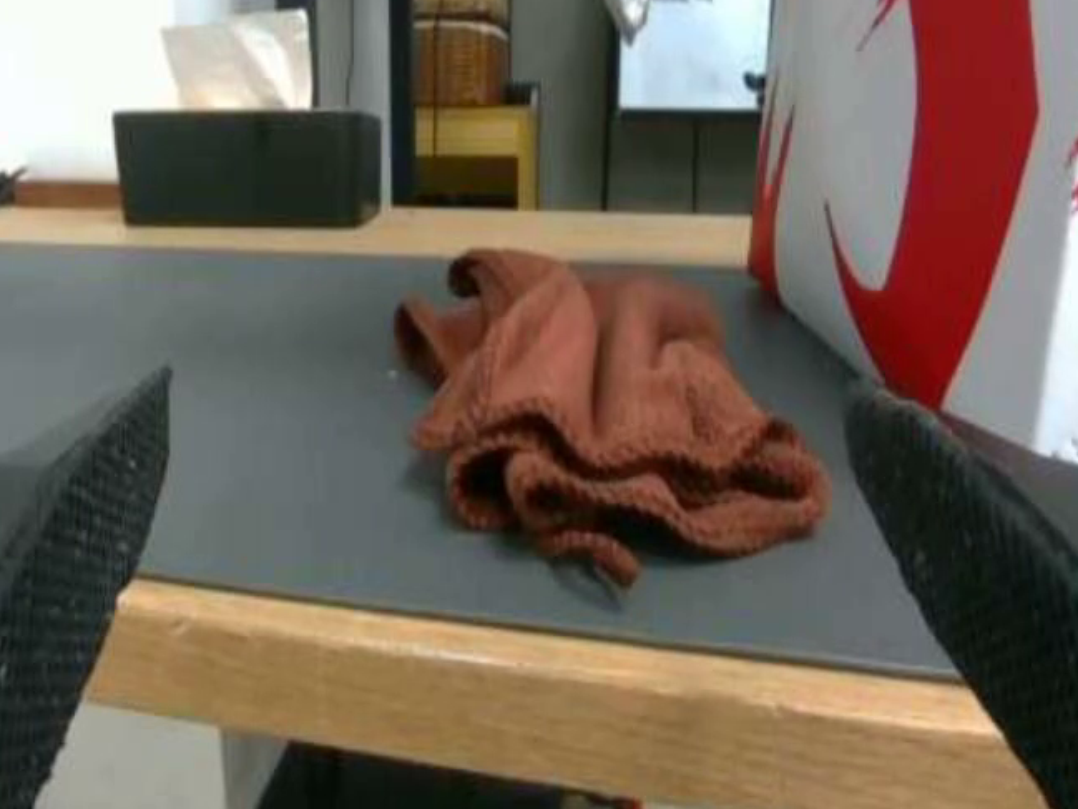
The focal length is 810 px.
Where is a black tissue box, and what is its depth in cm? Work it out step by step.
Location: (193, 168)
Opposite edges: (118, 168), (379, 168)
Span in pixels = 379 − 118 = 261 px
True span ≈ 23.9 cm
Distance = focal length × true span ÷ span in pixels = 810 × 23.9 ÷ 261 = 74.2 cm
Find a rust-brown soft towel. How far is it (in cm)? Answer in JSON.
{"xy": [592, 412], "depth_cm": 23.0}
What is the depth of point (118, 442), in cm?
10.3
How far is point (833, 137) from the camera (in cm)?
33.4
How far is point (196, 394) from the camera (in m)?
0.324
